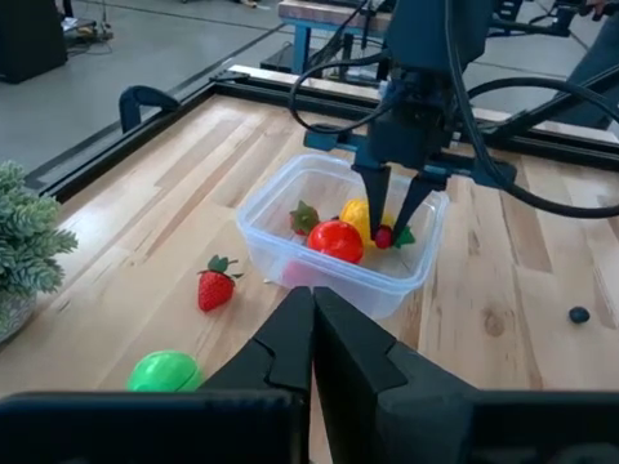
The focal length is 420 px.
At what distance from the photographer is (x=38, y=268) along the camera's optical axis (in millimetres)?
263

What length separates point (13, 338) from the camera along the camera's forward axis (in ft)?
1.033

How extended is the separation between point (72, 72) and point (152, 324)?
3620 mm

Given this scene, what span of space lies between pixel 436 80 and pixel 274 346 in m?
0.313

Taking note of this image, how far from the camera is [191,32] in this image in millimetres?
4430

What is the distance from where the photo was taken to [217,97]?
764 mm

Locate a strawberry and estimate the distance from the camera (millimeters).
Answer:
(217, 286), 360 millimeters

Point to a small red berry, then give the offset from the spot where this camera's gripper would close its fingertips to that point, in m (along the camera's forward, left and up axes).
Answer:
(382, 237), offset (0.312, -0.069, 0.014)

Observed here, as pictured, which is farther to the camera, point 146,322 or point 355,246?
point 355,246

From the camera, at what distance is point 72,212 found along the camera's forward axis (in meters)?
0.450

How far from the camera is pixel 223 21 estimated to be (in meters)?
4.755

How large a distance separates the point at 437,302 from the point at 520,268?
12.1cm

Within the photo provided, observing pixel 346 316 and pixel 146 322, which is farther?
pixel 146 322

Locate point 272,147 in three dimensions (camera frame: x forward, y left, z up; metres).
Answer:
(0.624, 0.056, 0.126)

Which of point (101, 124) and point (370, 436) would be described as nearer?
point (370, 436)

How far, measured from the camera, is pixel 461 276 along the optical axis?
437 millimetres

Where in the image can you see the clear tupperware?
(290, 212)

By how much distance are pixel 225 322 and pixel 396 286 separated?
148mm

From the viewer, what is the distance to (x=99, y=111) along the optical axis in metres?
2.688

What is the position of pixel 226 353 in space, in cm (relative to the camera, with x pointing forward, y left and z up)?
(33.1, 6.7, -9.8)
